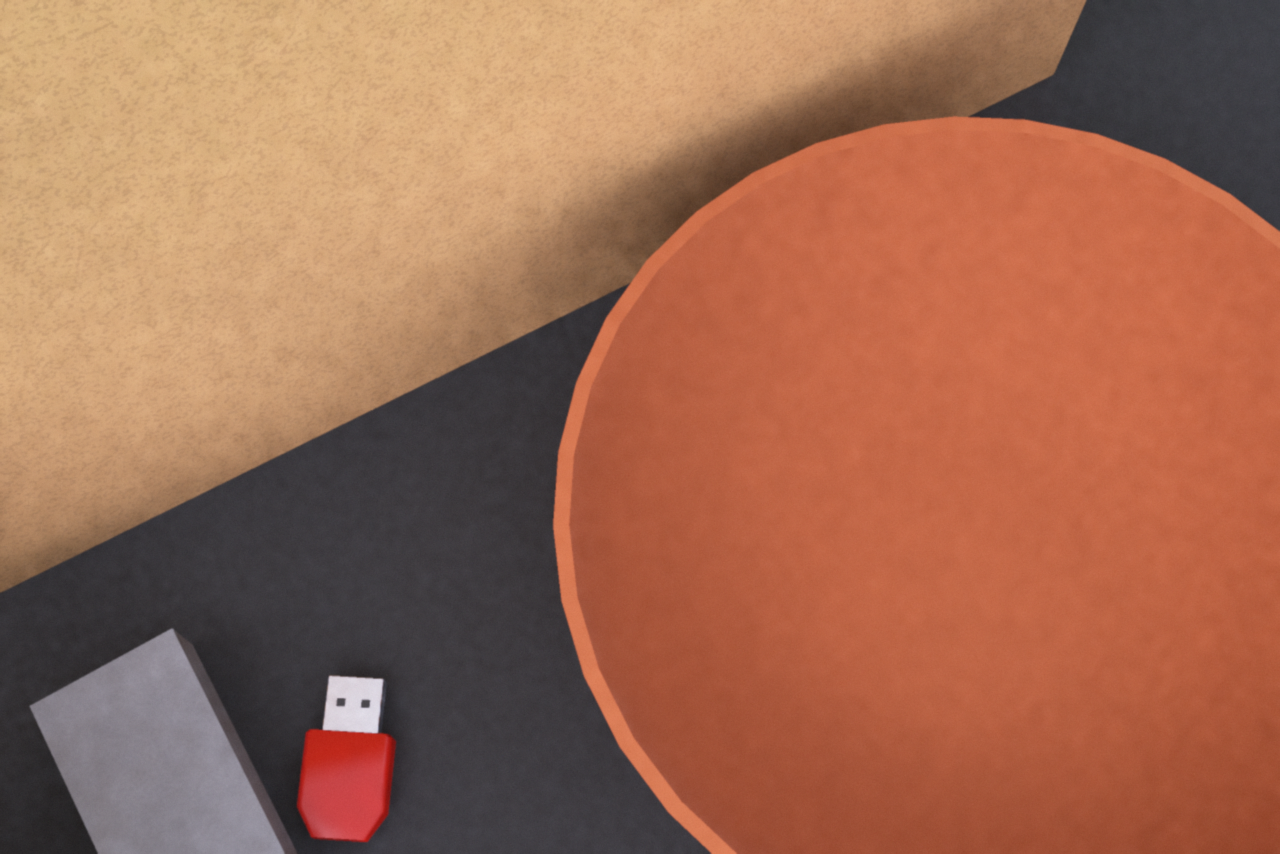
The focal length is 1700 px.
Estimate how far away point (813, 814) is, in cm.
34.3
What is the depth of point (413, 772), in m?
0.36
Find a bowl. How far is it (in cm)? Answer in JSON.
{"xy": [941, 504], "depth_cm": 37.9}
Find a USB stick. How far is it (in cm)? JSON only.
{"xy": [347, 763], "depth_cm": 35.7}
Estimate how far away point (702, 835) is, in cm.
30.2
